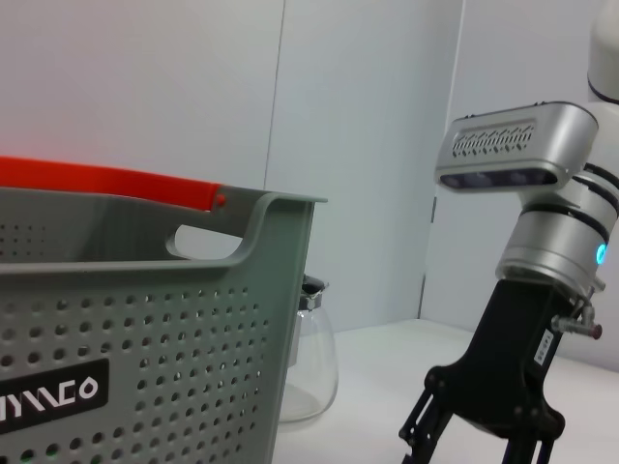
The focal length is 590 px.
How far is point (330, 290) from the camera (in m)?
0.81
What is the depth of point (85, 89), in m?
0.51
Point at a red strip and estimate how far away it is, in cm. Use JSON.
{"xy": [20, 173], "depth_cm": 46.6}
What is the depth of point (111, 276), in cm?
25.4
